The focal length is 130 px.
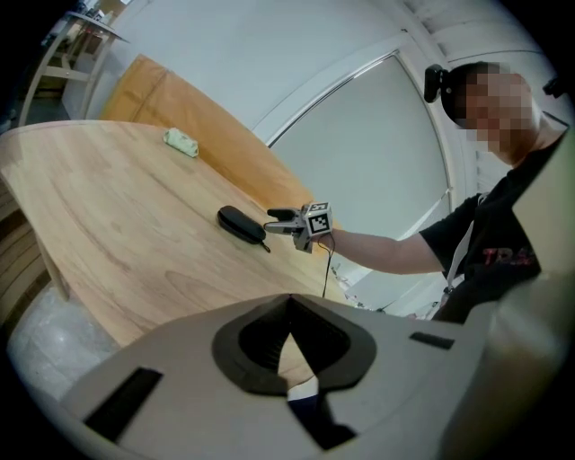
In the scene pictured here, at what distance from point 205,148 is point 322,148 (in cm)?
73.5

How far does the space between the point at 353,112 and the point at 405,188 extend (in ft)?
2.94

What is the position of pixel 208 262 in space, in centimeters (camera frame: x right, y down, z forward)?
(-17.0, 7.5, 26.0)

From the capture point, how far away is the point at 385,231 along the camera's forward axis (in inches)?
50.28

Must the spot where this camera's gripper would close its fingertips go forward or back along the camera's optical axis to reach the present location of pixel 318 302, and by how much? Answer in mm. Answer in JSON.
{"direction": "back", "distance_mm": 19}

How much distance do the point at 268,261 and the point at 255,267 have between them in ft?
0.26

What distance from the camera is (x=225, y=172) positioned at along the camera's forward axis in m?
0.66

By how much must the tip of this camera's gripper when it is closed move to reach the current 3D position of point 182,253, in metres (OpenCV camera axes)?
(-0.213, -0.003, 0.111)

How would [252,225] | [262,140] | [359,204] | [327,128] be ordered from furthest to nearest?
[359,204] > [327,128] > [262,140] > [252,225]

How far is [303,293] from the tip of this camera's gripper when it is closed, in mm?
413

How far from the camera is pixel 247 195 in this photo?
739mm

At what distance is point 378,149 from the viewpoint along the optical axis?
888 millimetres

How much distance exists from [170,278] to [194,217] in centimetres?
18.5

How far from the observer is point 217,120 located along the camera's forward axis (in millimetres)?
532

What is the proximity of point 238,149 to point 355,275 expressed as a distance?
1.69m

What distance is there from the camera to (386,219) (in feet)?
3.97

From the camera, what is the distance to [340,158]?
2.940 feet

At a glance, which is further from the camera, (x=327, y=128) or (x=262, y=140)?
(x=327, y=128)

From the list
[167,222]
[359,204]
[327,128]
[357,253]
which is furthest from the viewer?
[359,204]

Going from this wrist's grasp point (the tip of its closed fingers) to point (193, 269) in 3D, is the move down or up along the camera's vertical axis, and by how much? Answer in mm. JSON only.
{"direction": "down", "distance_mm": 26}

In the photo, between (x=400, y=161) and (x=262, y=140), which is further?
(x=400, y=161)

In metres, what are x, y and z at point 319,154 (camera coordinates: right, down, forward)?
(0.218, -0.520, 0.864)

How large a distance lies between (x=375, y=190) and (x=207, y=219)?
1.25 meters

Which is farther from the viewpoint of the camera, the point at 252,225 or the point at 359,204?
the point at 359,204

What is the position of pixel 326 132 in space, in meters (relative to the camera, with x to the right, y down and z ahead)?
(0.264, -0.662, 0.799)

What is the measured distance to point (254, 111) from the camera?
1.903ft

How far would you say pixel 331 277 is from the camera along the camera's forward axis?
893mm
